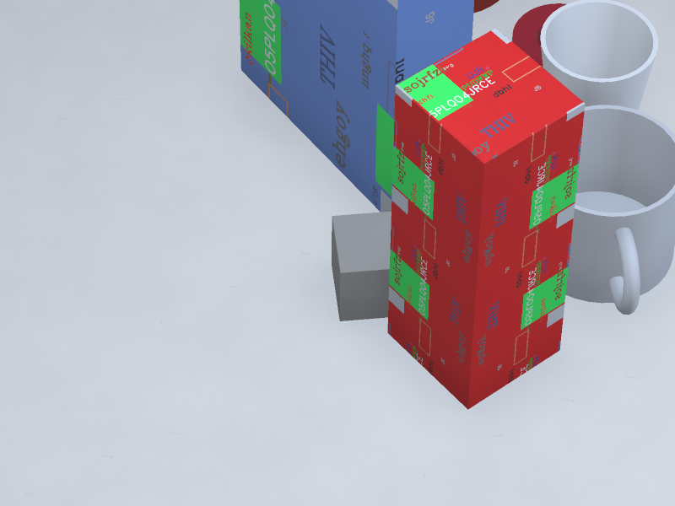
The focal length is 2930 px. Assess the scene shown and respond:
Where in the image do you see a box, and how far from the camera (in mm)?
[482, 215], 1579 mm

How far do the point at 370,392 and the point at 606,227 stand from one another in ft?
0.552

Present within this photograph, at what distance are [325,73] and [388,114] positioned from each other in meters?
0.067

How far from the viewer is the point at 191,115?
1861 mm

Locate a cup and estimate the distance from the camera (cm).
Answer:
(600,51), 183.5 cm

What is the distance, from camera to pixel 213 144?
1.845 meters

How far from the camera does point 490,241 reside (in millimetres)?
1602

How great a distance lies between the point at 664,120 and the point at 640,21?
0.280 ft

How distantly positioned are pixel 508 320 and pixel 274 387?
0.485 feet

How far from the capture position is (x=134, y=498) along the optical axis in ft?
5.460

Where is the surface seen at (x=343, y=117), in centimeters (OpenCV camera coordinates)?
(0.4, -8.3, 178.9)

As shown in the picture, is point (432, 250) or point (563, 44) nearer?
point (432, 250)

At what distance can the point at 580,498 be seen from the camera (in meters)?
1.666

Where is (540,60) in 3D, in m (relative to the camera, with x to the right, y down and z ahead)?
(0.130, -0.123, 1.869)

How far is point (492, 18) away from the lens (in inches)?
75.60

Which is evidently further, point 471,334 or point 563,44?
point 563,44

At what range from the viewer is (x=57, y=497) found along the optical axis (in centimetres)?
166.4

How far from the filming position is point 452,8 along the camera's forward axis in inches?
66.78
